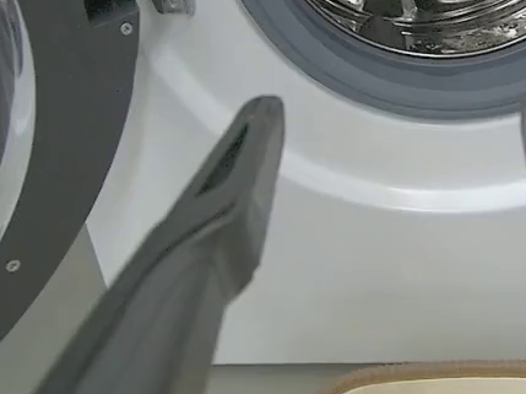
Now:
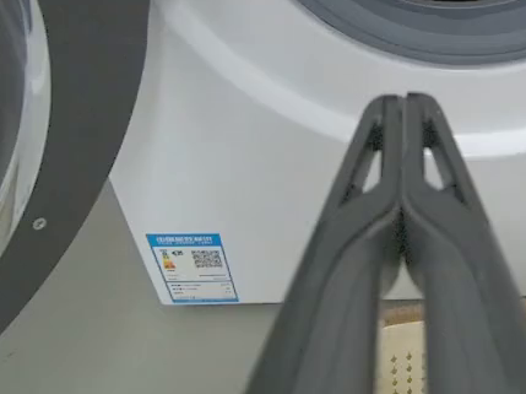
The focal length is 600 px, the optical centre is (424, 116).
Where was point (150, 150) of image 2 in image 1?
[130, 197]
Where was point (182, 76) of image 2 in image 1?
[166, 124]
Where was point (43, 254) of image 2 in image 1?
[15, 298]
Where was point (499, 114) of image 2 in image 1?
[478, 169]
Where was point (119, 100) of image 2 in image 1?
[102, 143]
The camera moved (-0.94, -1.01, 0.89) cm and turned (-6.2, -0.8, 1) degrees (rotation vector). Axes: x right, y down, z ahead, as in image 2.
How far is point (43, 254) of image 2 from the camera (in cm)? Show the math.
Same point in image 1: (15, 298)
Lens distortion: too large to triangulate
Estimated depth ≈ 35.9 cm
